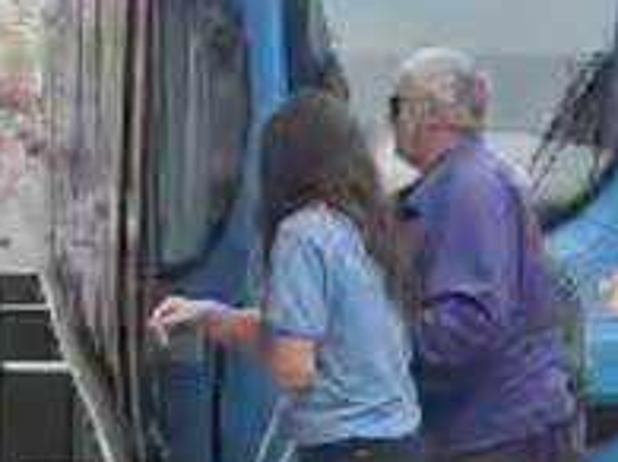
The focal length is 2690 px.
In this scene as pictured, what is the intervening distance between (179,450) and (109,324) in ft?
9.81

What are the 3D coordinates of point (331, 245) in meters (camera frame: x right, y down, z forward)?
(0.05, 0.03, 5.80)

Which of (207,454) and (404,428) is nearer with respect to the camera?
(404,428)

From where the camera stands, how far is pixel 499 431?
6.20 m

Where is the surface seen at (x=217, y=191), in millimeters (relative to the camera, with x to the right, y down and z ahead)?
(-349, -151, 10264)

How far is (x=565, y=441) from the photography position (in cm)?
635

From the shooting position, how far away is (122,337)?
12449 millimetres

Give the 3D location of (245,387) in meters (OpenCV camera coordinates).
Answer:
(-0.24, 0.58, 10.01)

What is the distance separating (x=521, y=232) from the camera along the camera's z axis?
20.9 ft

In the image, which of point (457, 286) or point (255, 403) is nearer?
point (457, 286)

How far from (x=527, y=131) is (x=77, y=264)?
8.44m

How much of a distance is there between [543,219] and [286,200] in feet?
14.2

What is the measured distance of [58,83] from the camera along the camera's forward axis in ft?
78.8

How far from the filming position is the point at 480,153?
20.9ft

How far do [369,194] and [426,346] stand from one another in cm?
45

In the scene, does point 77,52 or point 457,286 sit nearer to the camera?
point 457,286

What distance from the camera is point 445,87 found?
6393 mm

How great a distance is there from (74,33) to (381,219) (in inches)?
553

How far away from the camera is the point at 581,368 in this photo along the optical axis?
674 cm

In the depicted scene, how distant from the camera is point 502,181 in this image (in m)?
6.34

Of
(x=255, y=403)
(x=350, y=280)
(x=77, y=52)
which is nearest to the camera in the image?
(x=350, y=280)

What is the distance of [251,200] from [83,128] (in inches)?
296

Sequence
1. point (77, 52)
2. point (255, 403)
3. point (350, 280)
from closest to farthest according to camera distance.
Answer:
point (350, 280) → point (255, 403) → point (77, 52)
